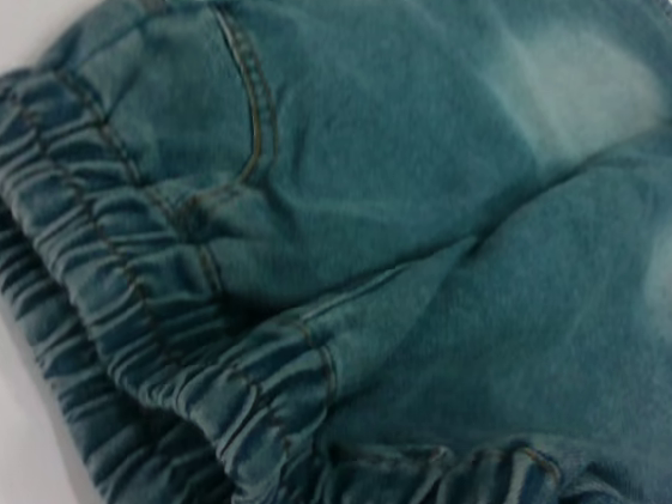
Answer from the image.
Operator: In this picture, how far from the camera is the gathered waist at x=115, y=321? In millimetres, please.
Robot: 204 mm from the camera.
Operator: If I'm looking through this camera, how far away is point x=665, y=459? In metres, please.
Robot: I'd say 0.294 m.
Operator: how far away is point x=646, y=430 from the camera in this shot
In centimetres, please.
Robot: It's 29.8 cm away.
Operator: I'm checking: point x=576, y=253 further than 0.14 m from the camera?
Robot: Yep
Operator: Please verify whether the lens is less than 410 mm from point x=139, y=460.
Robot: Yep
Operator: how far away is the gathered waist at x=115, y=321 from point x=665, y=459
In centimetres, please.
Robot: Just about 22.0 cm.
